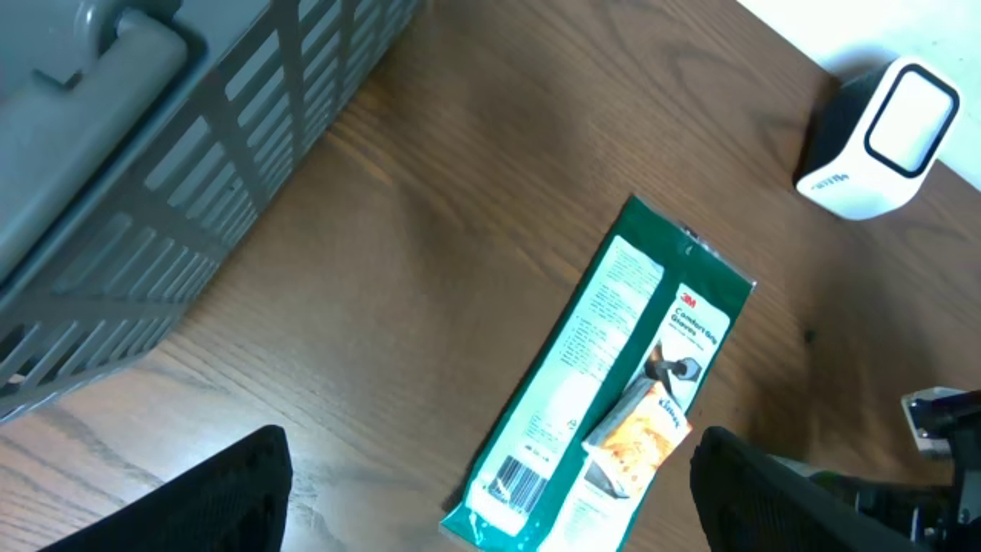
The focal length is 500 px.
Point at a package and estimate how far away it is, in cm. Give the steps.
Pixel: (641, 328)
Opposite edges: (536, 361), (677, 441)
Span in the image = √((677 - 536)² + (441 - 361)²) = 162 px
Real span ≈ 12.1 cm
Depth = focal length × real span / span in the image = 500 × 12.1 / 162 = 37.3 cm
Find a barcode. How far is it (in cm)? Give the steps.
Pixel: (515, 488)
Opposite edges: (496, 473), (538, 499)
Span in the image = √((538 - 496)² + (499 - 473)²) = 49 px
Real span ≈ 3.7 cm
Depth = focal length × real span / span in the image = 500 × 3.7 / 49 = 37.8 cm
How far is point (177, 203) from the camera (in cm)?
16.7
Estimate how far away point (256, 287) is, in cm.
34.1
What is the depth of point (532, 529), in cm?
36.0
